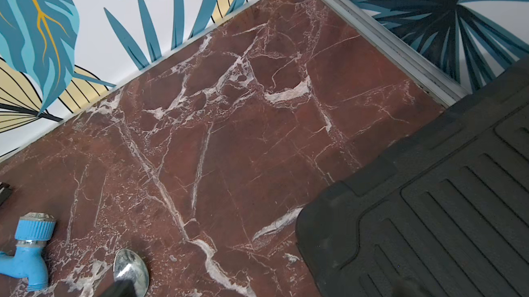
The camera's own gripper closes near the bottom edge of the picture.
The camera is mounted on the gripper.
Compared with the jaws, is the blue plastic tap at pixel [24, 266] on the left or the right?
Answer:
Should be left.
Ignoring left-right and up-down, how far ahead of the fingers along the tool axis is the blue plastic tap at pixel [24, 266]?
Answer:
Still 16.2 centimeters.
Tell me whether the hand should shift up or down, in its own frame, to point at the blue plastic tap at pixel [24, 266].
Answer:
Move down.
